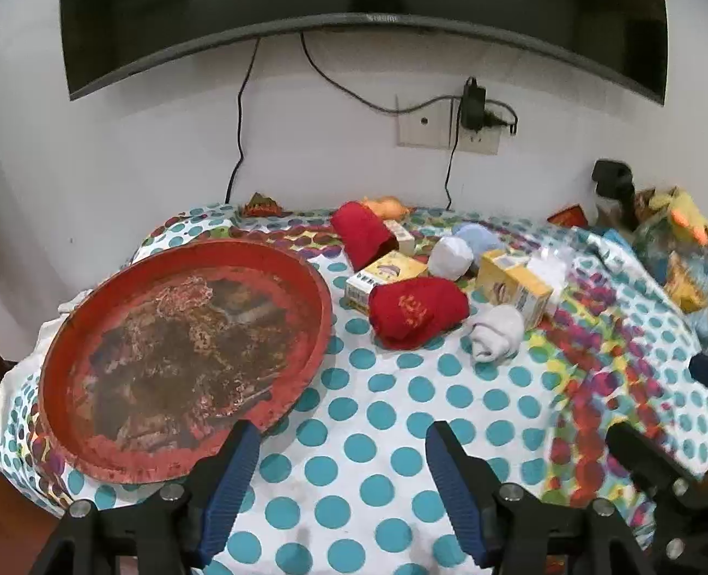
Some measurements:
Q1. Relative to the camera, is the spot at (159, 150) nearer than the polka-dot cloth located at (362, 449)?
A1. no

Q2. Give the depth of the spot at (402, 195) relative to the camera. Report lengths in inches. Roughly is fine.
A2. Somewhere near 22 in.

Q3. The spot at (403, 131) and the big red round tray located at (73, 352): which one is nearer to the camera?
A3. The big red round tray located at (73, 352) is closer.

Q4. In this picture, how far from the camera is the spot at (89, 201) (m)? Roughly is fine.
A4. Looks like 0.54 m.

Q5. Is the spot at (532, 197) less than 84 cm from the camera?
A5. yes

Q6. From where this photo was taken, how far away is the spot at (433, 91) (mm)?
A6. The spot at (433, 91) sits about 446 mm away.

